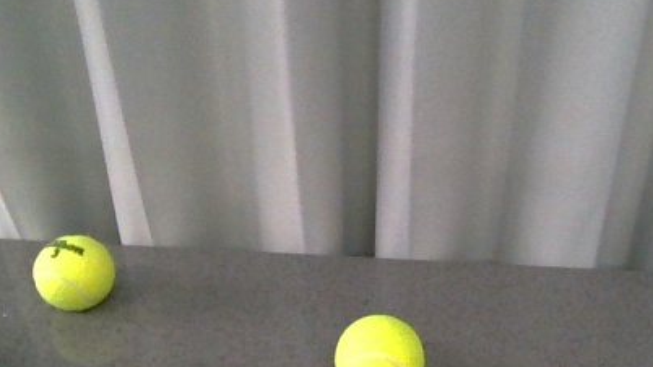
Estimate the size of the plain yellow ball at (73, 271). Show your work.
Actual span ~ 6.7 cm
Endpoints: (73, 236), (73, 310)
Span in pixels = 310 - 236 = 74 px
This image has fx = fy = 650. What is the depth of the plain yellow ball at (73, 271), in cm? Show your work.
Depth = focal length * actual span / span in pixels = 650 * 6.7 / 74 = 58.9 cm
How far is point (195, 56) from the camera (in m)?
0.626
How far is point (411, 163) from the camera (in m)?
0.625
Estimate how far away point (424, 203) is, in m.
0.655
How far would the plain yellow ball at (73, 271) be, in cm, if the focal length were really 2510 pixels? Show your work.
Depth = focal length * actual span / span in pixels = 2510 * 6.7 / 74 = 227.3 cm
